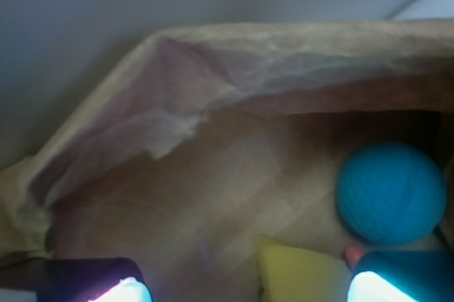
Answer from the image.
Question: I'm curious how wide the blue textured ball seen at (392, 188) is. (Unit: meters) A rough figure will do.
Answer: about 0.04 meters

Question: At what distance from the camera does the blue textured ball seen at (392, 188) appear? (Unit: meters) A rough figure will do.
Answer: about 0.09 meters

